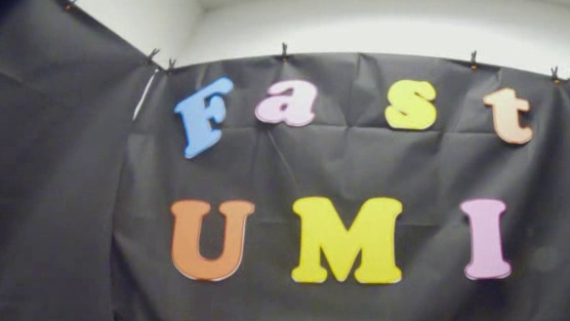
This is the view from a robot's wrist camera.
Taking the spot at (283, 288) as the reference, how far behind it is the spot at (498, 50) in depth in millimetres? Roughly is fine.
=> 203 millimeters.
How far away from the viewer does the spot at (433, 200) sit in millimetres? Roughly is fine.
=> 956 millimeters.
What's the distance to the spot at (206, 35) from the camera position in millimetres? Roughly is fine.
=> 1597 millimeters.
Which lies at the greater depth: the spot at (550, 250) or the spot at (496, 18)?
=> The spot at (496, 18).
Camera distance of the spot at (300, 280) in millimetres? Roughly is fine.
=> 955 millimeters.
